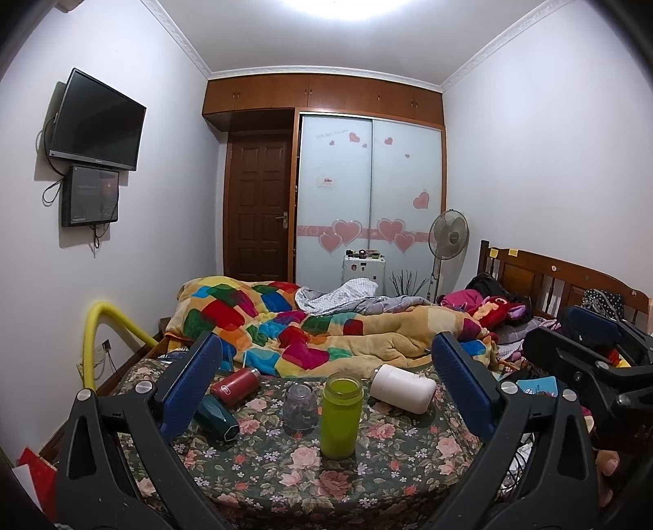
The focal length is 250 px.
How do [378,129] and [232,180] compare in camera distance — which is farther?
[232,180]

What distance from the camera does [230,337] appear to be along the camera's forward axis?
2.714 ft

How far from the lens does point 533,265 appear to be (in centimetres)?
111.2

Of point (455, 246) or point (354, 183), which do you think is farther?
point (354, 183)

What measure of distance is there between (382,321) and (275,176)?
7.734 ft

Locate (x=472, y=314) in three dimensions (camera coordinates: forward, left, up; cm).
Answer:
(116.0, -77.6, -27.2)

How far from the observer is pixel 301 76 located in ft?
6.635

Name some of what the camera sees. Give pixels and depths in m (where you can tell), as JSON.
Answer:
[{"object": "patchwork quilt", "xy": [310, 330]}, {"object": "green cup", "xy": [341, 416], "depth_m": 0.317}, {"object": "floral bedspread", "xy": [367, 469], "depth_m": 0.323}, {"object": "yellow padded rail", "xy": [89, 343]}, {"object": "dark teal cup", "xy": [216, 418], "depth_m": 0.362}, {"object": "red cup", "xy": [236, 385], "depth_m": 0.474}]

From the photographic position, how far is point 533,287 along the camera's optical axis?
1108mm

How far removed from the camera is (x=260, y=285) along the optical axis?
1395mm

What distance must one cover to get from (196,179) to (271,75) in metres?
1.331

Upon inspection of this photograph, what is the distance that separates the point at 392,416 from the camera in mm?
454

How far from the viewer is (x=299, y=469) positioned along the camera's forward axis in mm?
322

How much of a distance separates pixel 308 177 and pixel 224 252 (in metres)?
1.444

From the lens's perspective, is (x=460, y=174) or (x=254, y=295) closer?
(x=254, y=295)

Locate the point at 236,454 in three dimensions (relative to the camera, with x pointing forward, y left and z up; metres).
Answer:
(0.336, 0.166, -0.349)

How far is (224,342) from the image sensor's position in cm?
80.0

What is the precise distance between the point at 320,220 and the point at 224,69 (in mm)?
1962
